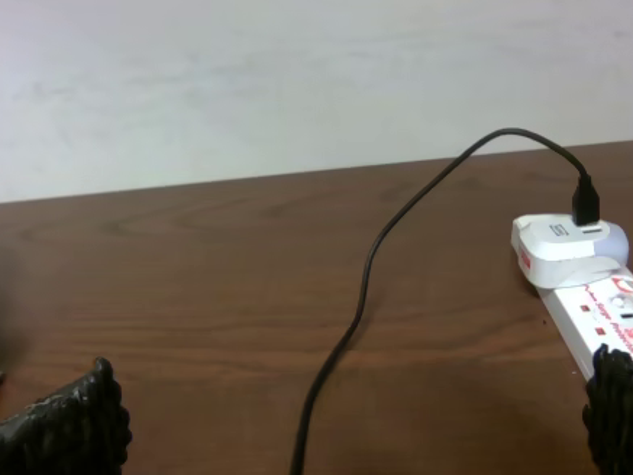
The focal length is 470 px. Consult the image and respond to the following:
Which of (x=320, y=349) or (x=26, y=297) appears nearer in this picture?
(x=320, y=349)

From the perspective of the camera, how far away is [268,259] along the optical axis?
0.456 meters

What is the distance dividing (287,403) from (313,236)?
0.205 m

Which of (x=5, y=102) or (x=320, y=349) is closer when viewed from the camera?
(x=320, y=349)

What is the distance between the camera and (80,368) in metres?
0.366

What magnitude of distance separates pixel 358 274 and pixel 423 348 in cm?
10.5

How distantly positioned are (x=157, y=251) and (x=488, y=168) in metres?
0.387

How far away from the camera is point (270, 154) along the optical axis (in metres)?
0.612

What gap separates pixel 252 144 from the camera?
1.991 feet

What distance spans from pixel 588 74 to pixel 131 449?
59.2cm

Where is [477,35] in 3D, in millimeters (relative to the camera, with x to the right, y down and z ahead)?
(184, -230, 523)

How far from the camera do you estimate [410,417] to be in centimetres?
27.8

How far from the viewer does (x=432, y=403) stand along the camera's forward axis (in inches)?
11.19

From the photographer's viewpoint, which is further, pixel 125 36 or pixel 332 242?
pixel 125 36

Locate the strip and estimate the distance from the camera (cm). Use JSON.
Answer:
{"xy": [626, 320], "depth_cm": 27.7}

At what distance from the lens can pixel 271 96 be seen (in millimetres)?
573

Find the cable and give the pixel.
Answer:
(365, 270)

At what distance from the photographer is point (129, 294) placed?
44.3cm

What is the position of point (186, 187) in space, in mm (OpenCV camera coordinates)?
(-172, -67, 639)

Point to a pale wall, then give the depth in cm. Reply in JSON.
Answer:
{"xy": [322, 65], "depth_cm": 54.9}
